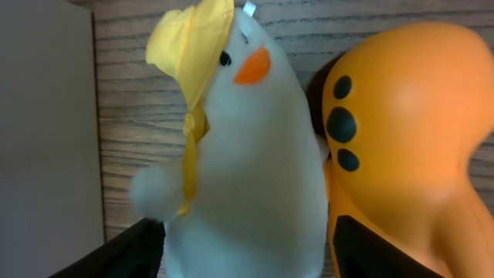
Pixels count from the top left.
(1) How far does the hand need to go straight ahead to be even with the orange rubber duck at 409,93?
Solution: 0.9 cm
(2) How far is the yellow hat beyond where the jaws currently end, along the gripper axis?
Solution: 3.0 cm
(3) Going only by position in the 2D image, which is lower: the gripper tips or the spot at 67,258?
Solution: the spot at 67,258
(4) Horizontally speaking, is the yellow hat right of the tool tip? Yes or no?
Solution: no
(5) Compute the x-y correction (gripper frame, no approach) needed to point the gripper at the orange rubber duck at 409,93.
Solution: 5.5 cm to the right, then 5.0 cm up
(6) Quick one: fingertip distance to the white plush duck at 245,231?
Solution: 0.2 cm
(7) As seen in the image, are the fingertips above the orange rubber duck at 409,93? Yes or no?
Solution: no
